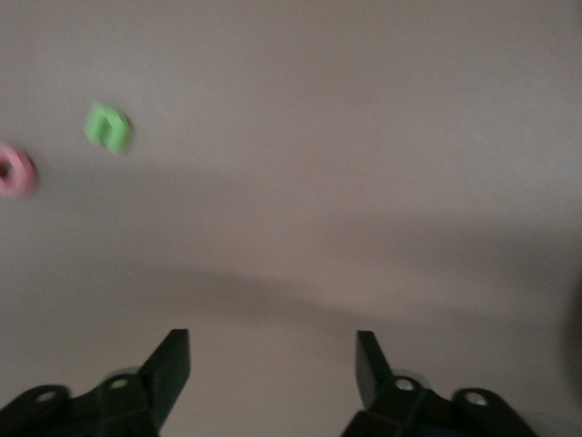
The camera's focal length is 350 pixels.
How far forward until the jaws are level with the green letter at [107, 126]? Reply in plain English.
The forward distance from the fingertips along the gripper's axis to the green letter at [107, 126] is 3.3 in.

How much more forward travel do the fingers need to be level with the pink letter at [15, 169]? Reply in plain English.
Depth-wise, along the approach, the pink letter at [15, 169] lies in front of the fingers by 3.4 in.

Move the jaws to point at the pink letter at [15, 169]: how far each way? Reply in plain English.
Aiming the tool tip at the pink letter at [15, 169] without moving forward requires 7.2 in left and 3.6 in up.

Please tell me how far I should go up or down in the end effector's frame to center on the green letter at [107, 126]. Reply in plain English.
In the end effector's frame, the vertical correction needed to align with the green letter at [107, 126] is 4.8 in up.

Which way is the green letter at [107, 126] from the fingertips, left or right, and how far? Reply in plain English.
With respect to the gripper tips, the lateral displacement of the green letter at [107, 126] is 4.6 in left.

